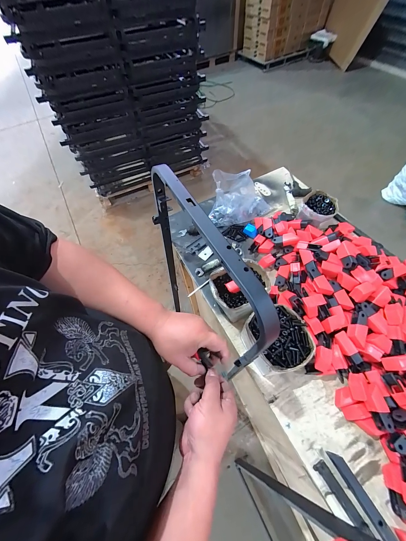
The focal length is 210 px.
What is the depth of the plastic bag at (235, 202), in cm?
81.1
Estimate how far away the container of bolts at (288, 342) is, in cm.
55.4
